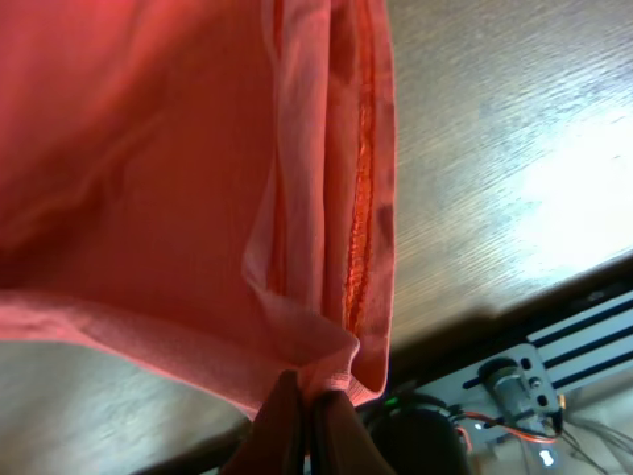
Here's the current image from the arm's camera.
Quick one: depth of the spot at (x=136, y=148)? 253 millimetres.
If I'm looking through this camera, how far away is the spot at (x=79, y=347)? About 307 millimetres.
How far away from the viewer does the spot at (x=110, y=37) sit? Close to 232 millimetres.
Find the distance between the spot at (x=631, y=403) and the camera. Maybe 326 millimetres.
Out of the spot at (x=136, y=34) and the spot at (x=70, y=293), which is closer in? Looks like the spot at (x=136, y=34).
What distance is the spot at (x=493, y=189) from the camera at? Looks like 266 millimetres.
